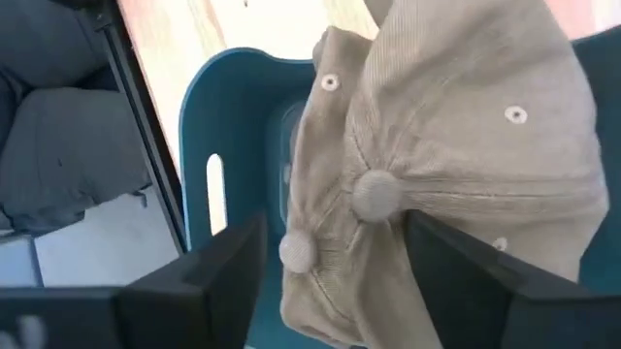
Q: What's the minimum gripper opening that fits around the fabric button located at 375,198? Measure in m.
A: Approximately 0.016 meters.
